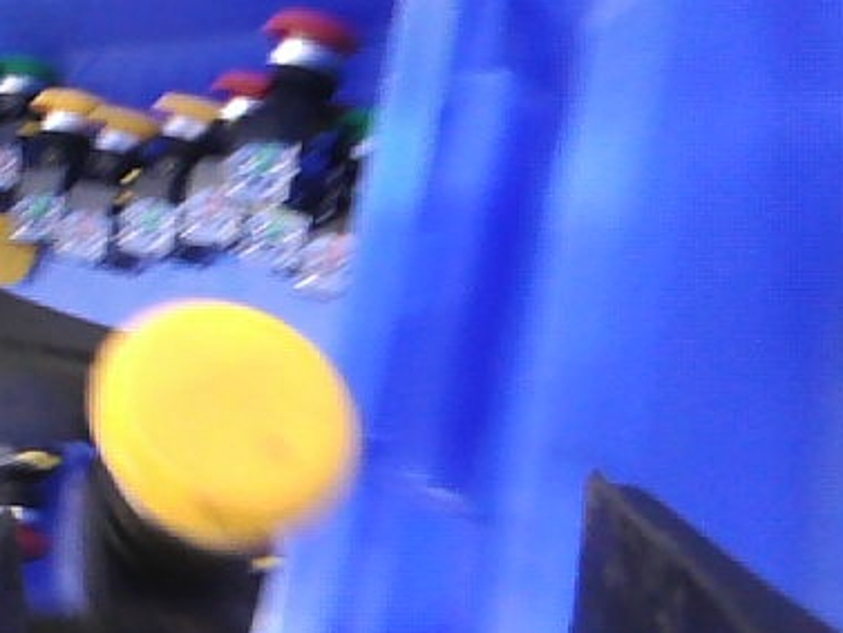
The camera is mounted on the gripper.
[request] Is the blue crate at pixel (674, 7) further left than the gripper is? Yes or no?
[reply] No
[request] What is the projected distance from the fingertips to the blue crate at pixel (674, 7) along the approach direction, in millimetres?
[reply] Looks like 139 mm.
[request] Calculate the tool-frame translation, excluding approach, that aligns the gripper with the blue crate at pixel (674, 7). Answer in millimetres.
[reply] The gripper should go 79 mm right and 43 mm up.
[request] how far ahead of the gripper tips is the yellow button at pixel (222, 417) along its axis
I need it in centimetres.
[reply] Around 4.4 cm forward.
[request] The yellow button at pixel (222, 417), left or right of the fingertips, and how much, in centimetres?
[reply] 1.1 cm left, more or less.
